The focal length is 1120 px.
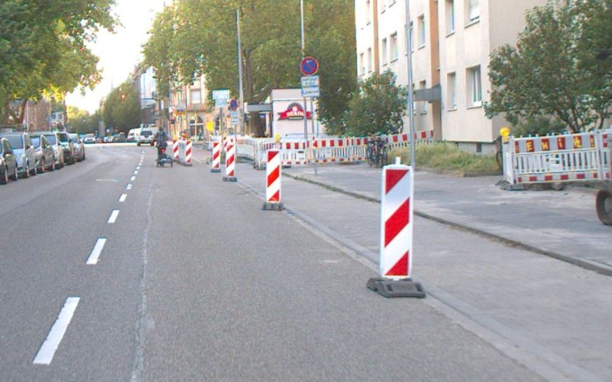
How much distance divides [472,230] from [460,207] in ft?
12.7

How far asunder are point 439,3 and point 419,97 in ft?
12.2

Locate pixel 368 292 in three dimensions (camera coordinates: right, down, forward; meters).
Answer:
(0.60, 0.94, 11.13)

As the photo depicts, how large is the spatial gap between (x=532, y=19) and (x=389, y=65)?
27.7 m

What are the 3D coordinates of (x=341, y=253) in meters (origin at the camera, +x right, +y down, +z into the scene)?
(0.45, 0.77, 14.72)

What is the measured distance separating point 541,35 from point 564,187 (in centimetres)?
829

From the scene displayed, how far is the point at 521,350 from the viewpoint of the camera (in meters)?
8.34

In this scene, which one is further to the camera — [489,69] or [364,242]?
[489,69]

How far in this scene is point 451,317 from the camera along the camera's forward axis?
31.8 feet

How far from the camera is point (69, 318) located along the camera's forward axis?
9.30m

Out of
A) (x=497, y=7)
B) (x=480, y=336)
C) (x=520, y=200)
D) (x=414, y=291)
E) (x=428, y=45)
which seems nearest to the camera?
(x=480, y=336)

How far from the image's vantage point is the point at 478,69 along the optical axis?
40.8 m

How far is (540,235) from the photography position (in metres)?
15.4

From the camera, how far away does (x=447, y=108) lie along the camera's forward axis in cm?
4531

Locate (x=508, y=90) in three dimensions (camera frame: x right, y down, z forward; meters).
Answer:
(5.93, -2.84, 33.90)

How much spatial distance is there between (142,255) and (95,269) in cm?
180

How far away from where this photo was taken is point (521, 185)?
24.7 meters

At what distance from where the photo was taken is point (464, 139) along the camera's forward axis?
138 ft

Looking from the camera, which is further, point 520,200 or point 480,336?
point 520,200

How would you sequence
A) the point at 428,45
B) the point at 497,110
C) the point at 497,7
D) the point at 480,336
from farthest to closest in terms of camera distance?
1. the point at 428,45
2. the point at 497,7
3. the point at 497,110
4. the point at 480,336

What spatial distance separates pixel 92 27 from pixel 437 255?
169 feet

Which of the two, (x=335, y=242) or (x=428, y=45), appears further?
(x=428, y=45)

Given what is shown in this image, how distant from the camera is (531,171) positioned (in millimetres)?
27193
